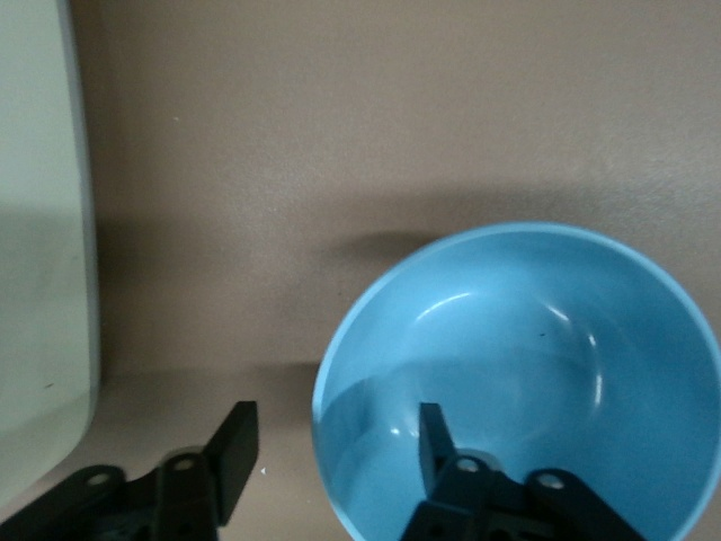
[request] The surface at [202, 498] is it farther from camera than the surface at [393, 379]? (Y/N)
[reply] N
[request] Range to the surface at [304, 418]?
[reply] 0.197 metres
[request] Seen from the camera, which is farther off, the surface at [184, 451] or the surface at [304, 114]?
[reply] the surface at [304, 114]
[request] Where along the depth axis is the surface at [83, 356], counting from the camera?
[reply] 0.166 metres
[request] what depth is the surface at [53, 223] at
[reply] 0.146 metres
